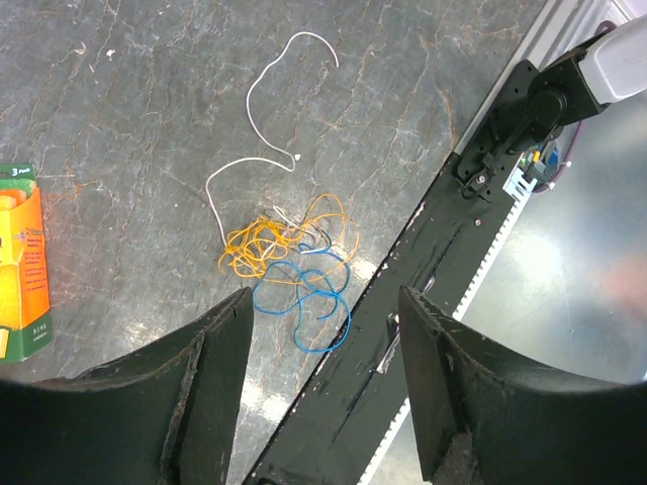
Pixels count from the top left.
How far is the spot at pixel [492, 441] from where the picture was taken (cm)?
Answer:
6.3 cm
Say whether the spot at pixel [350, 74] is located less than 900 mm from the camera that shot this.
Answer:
yes
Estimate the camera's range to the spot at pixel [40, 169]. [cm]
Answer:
35.5 cm
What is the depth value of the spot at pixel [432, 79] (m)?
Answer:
0.491 m
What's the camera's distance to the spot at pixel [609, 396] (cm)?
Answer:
4.2 cm
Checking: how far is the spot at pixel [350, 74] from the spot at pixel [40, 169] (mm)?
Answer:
328 mm
